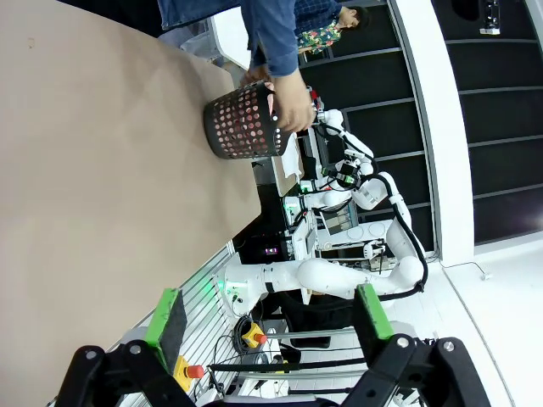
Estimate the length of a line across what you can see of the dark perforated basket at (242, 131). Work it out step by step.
Actual size ≈ 20.4 cm
Opposite edges: (231, 93), (256, 157)
Apparent size = √((256 − 231)² + (157 − 93)²) = 69 px
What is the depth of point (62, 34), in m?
0.371
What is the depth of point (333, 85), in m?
3.983
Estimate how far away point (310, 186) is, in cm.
281.7
